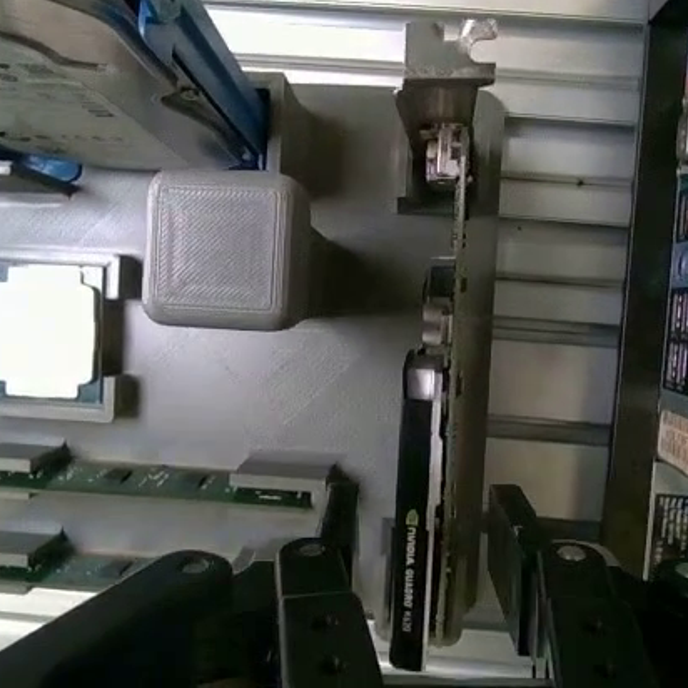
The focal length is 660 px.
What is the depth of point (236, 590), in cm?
10.2
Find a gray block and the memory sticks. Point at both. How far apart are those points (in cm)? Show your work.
Gray block: at (224, 247), depth: about 11.7 cm
Memory sticks: at (126, 478), depth: about 24.9 cm
Gap in the image plane: about 9.9 cm
Depth gap = 24.9 - 11.7 = 13.2 cm
Total distance = sqrt(gap in the image plane^2 + depth gap^2) = sqrt(9.9^2 + 13.2^2) = 16.5 cm
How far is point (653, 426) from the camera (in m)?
0.24
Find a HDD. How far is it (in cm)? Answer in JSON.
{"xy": [25, 69], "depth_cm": 15.6}
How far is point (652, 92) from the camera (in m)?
0.24
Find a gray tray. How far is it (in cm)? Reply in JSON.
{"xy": [293, 401], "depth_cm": 25.9}
